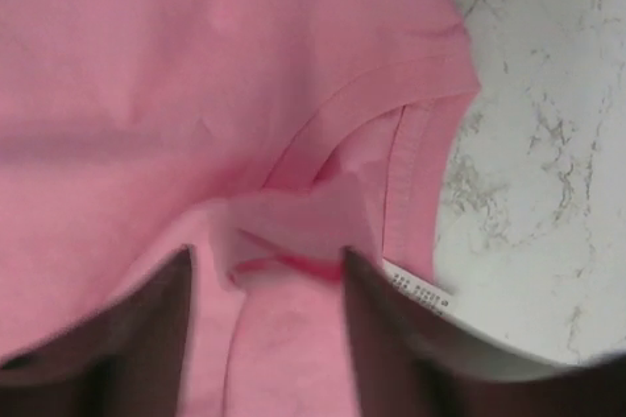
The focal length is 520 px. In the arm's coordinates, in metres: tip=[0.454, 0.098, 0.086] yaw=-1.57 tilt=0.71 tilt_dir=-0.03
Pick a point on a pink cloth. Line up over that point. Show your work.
Pink cloth: at (116, 67)
Where the gripper would land: (264, 229)
Offset right in the image ≈ -0.058 m
Offset up in the image ≈ 0.061 m
Image right, in the arm's axes = (cos(yaw), sin(yaw)) = (cos(-1.57), sin(-1.57)) = (0.001, -1.000)
Image up, in the arm's axes = (-sin(yaw), cos(yaw)) = (1.000, 0.001)
Move = offset right × image right + offset up × image up = -0.058 × (0.001, -1.000) + 0.061 × (1.000, 0.001) = (0.061, 0.058) m
New position = tip + move = (0.454, 0.098) + (0.061, 0.058) = (0.515, 0.156) m
Length of the move = √(0.061² + 0.058²) = 0.084 m
Lined up to begin with (within 0.02 m)? 0.084 ≥ 0.02, so no
